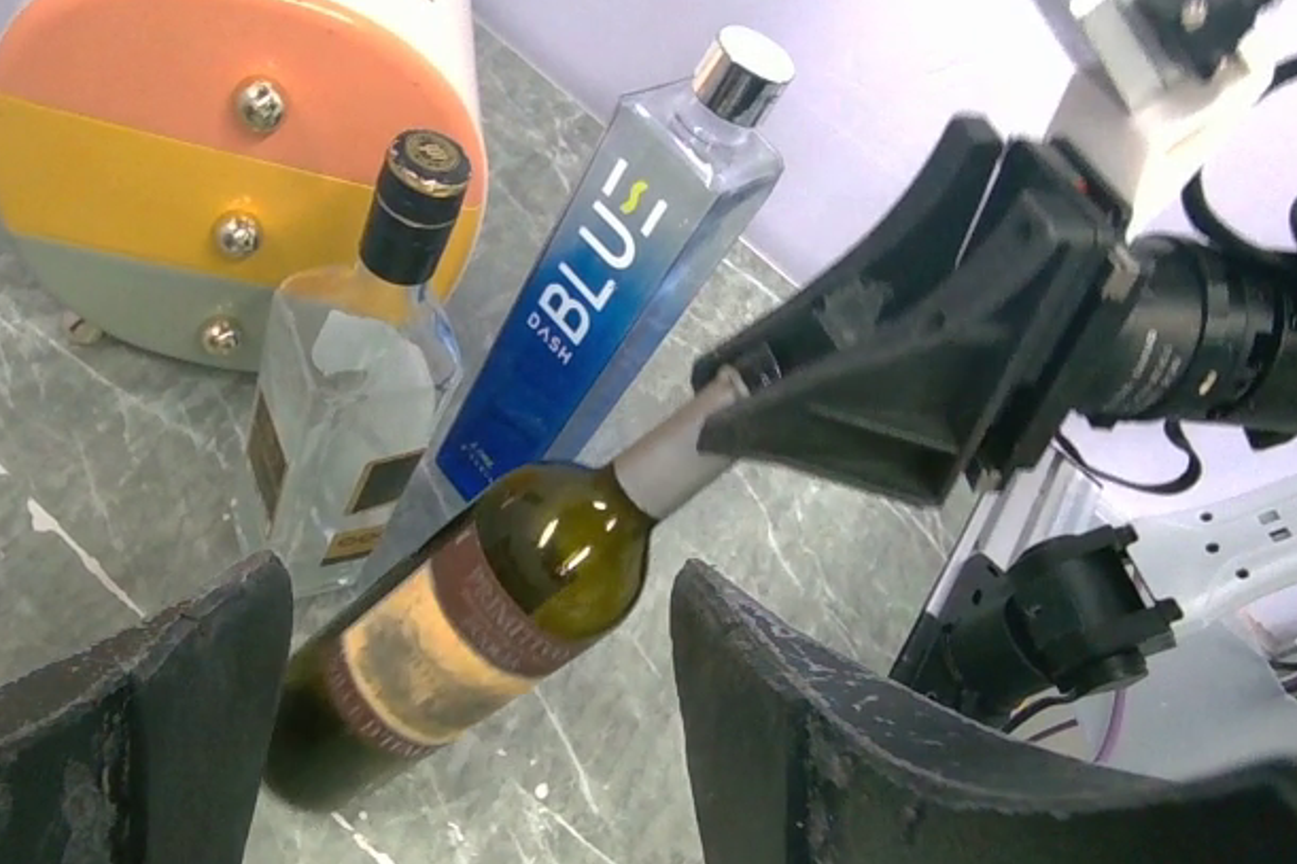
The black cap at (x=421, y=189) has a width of 1 inch.
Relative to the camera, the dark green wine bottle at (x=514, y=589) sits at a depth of 13 inches.
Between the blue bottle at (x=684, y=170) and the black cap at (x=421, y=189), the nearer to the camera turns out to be the black cap.
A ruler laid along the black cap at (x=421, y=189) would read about 2 inches.
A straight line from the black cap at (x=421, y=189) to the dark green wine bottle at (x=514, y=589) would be 5 inches long.
